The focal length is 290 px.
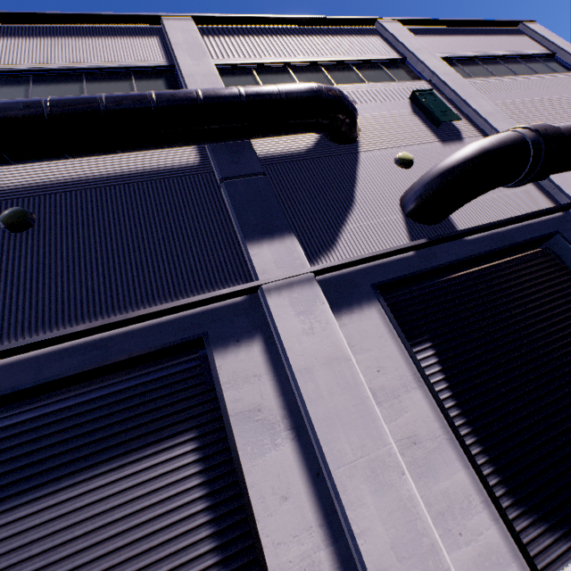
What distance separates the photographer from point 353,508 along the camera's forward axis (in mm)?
3346

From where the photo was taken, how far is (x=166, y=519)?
3.47m

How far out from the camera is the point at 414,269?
5496 millimetres

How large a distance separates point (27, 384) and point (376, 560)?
4709 millimetres

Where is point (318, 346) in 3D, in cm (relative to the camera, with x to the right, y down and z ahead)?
(50, 91, 427)

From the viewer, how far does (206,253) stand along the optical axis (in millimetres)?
5070

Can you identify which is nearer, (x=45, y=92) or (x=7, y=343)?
(x=7, y=343)

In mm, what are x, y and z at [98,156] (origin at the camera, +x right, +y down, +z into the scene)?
(-3626, -2501, 5539)

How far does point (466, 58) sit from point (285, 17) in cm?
711

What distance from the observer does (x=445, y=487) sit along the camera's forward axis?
148 inches

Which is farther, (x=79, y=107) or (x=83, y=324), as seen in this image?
(x=79, y=107)

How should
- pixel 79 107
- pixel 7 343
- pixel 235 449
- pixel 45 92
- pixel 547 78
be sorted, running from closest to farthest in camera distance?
pixel 235 449
pixel 7 343
pixel 79 107
pixel 45 92
pixel 547 78

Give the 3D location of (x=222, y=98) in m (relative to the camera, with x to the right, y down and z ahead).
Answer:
(-1.22, -3.62, 5.53)

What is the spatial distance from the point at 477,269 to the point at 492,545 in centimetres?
469

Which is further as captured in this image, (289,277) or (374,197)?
(374,197)

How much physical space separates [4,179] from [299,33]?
33.4 ft

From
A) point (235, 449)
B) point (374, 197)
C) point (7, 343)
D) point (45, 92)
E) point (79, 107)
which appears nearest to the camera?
point (235, 449)

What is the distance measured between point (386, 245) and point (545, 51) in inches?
582

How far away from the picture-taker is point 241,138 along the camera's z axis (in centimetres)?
610

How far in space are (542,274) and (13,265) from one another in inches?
397

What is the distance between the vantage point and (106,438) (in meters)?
3.79

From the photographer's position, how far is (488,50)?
11602mm

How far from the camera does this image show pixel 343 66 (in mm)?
9555
